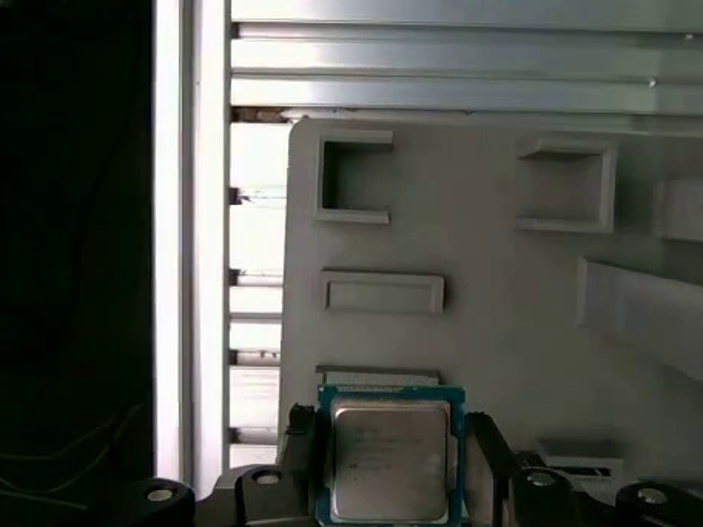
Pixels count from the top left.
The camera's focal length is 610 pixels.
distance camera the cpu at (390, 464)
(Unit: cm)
15.5
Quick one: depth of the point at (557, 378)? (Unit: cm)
29.6
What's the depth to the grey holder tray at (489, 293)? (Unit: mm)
293
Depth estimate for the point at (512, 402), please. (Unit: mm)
298
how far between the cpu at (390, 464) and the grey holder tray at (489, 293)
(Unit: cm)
15.3
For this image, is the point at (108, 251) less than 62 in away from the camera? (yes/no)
Yes
